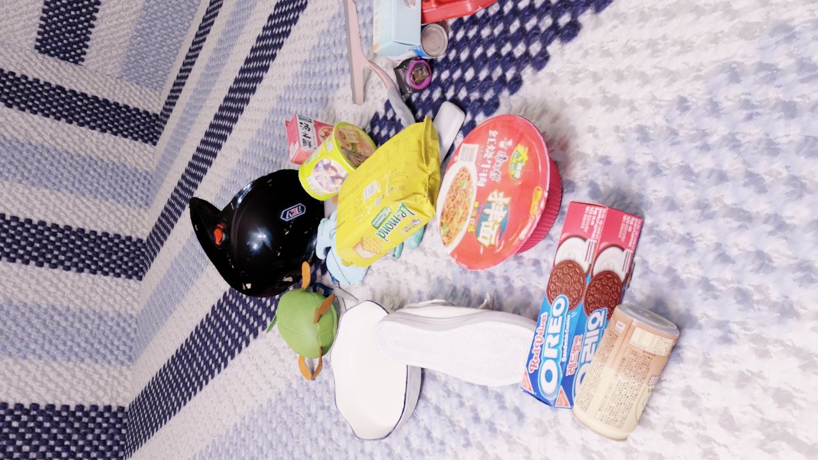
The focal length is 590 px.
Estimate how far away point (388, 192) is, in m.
0.874
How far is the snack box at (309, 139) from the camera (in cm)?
117.3
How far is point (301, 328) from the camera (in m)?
1.038
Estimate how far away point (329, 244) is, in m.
1.022
